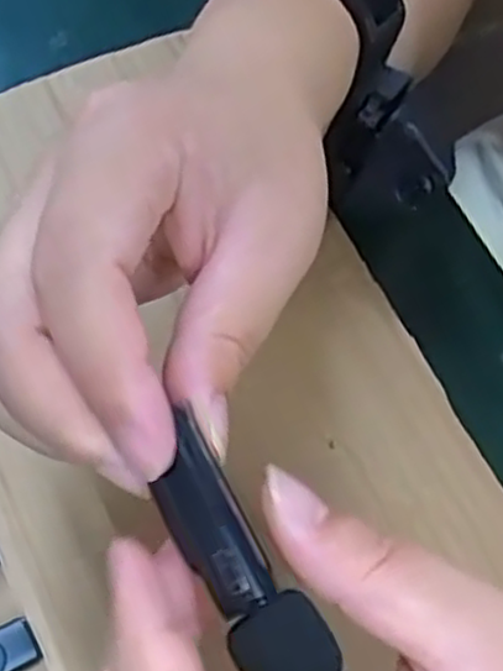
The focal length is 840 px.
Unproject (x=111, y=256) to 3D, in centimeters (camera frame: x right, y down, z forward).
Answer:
(-2.7, -1.5, 16.3)

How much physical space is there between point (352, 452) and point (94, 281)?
0.165 metres

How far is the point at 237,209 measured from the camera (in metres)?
0.198

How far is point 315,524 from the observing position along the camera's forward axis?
0.551 ft

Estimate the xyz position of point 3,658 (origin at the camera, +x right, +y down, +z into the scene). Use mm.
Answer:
(-75, 98, 237)

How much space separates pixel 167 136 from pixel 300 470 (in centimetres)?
14.9

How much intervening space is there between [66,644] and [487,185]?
269 mm

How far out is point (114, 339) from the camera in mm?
162

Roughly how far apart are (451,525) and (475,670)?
13.7 centimetres

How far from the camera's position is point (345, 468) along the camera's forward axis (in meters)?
0.299

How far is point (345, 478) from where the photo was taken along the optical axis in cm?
29.7

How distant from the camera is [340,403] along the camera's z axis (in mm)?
309

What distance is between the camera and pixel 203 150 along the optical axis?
0.618 ft

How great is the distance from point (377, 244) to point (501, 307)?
0.175 feet

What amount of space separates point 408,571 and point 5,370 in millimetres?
92

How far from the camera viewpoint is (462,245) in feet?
1.125

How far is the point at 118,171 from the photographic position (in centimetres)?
17.0

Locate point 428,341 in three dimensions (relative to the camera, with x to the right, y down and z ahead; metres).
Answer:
(0.064, 0.004, 0.331)
